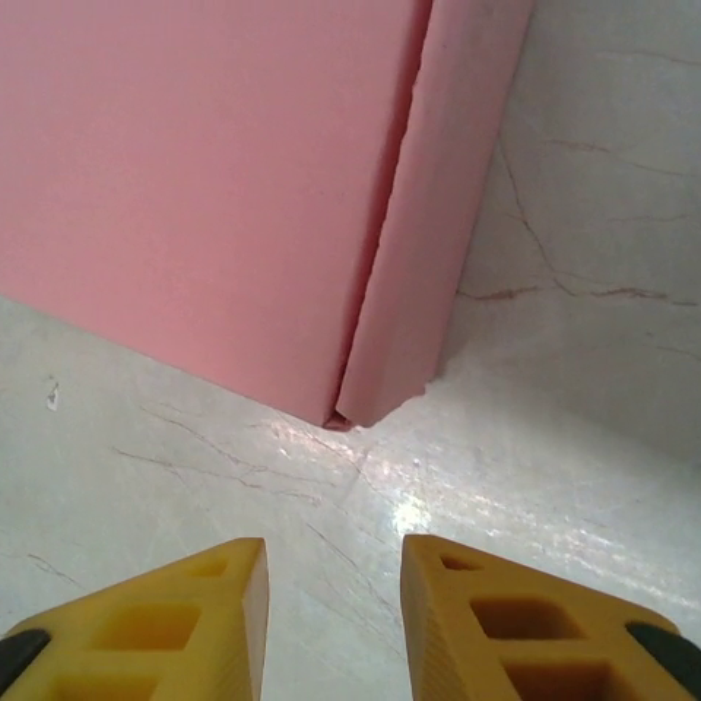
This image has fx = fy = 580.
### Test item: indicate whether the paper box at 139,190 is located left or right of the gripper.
left

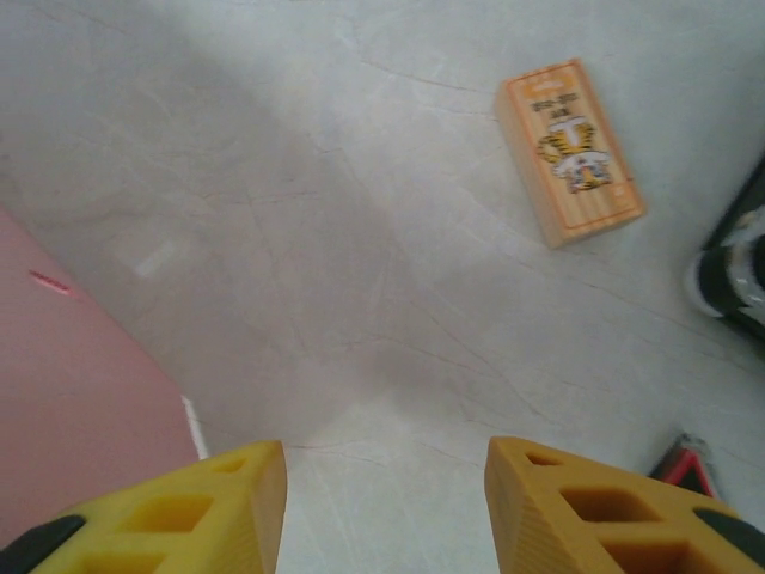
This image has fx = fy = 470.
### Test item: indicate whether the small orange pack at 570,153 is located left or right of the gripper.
right

